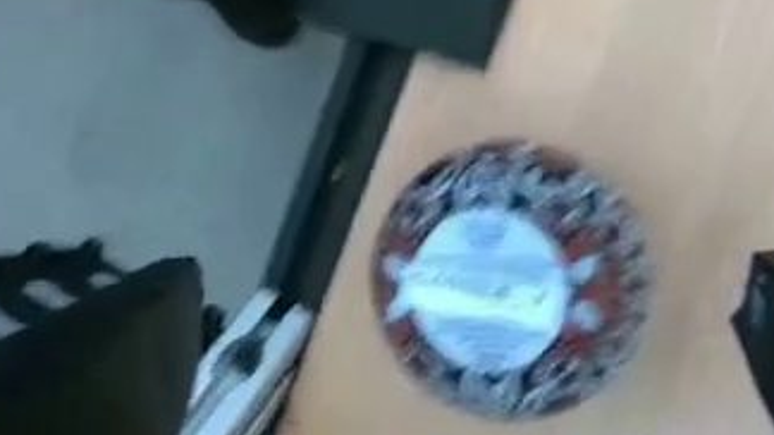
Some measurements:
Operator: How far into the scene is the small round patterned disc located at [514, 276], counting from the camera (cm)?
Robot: Estimated at 15.8 cm.
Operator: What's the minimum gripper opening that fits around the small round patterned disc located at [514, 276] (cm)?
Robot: Around 5.7 cm across.
